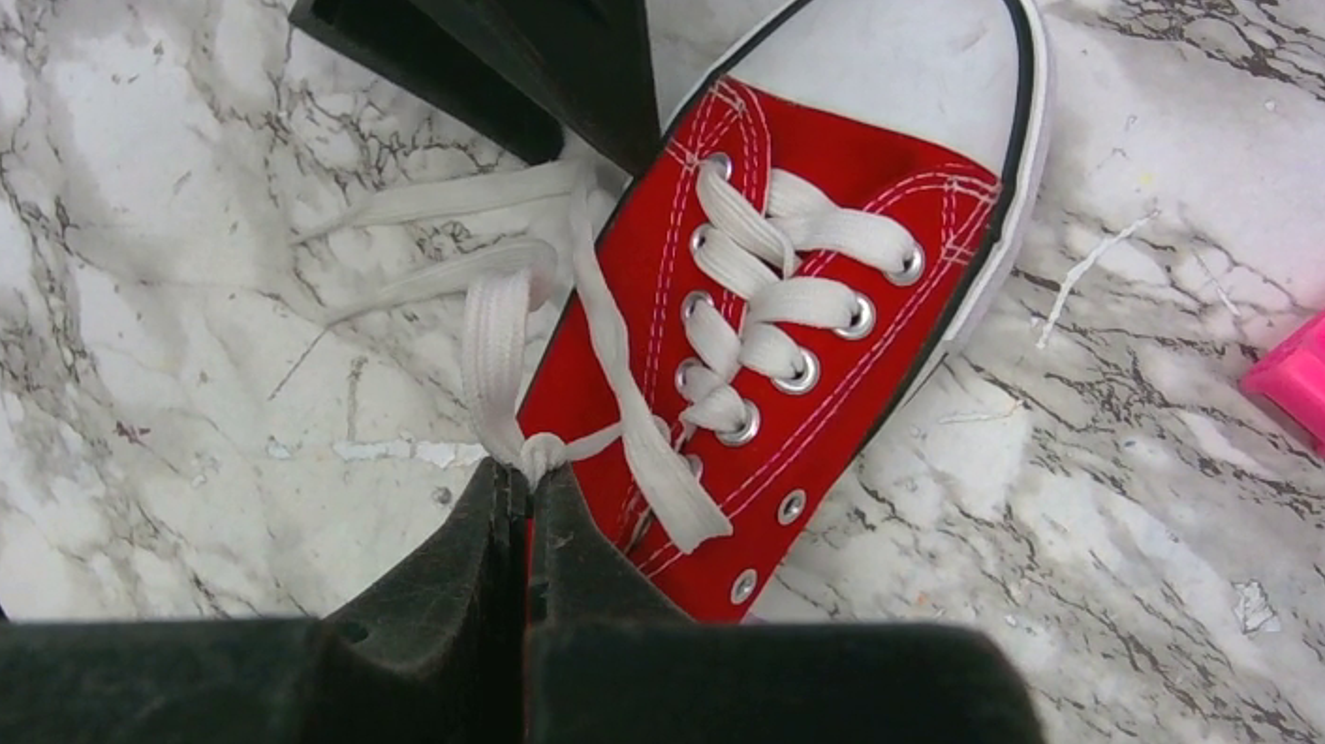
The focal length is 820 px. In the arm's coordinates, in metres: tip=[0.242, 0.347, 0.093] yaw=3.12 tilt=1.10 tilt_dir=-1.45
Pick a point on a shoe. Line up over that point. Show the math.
Shoe: at (786, 322)
Going straight down, the gripper lands at: (623, 499)
Offset right in the image: about 0.046 m
Offset up in the image: about 0.032 m
Image right, in the arm's axes = (cos(yaw), sin(yaw)) = (cos(3.12), sin(3.12)) = (-1.000, 0.022)
Image up, in the arm's axes = (-sin(yaw), cos(yaw)) = (-0.022, -1.000)
Move = offset right * image right + offset up * image up = 0.046 * (-1.000, 0.022) + 0.032 * (-0.022, -1.000) = (-0.047, -0.031) m
Goal = tip + move = (0.242, 0.347) + (-0.047, -0.031) = (0.195, 0.316) m
Distance to move = sqrt((-0.047)^2 + (-0.031)^2) = 0.056 m
Already lined up (within 0.02 m)? 0.056 >= 0.02, so no
